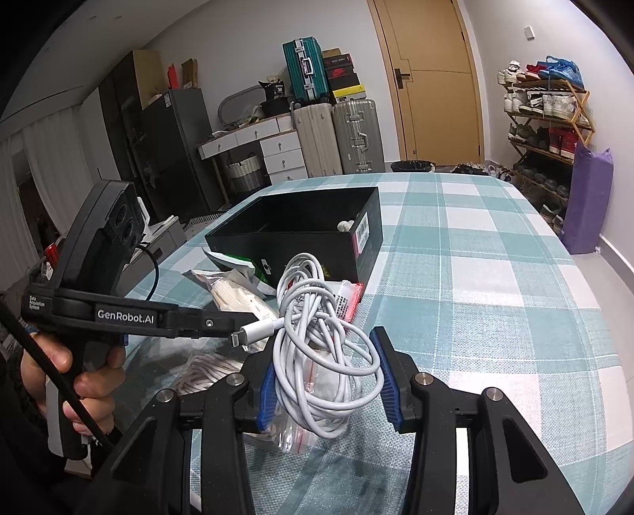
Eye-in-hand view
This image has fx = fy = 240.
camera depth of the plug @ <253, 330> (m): 0.1
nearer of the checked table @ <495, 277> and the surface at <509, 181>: checked table @ <495, 277>
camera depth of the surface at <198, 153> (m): 2.0
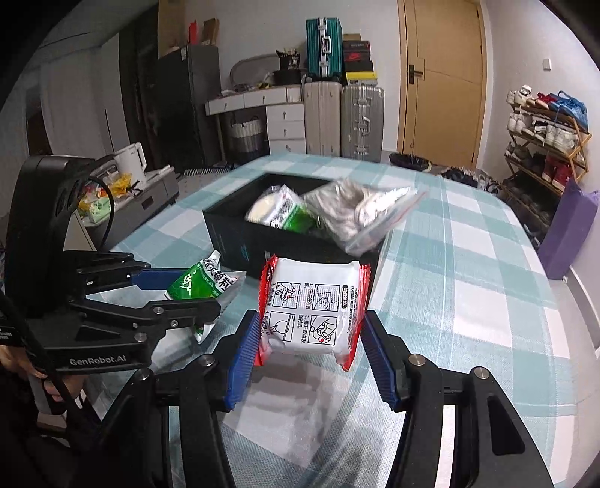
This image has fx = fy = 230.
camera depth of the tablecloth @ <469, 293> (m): 0.2
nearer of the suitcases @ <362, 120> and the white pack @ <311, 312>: white pack
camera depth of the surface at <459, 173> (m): 1.6
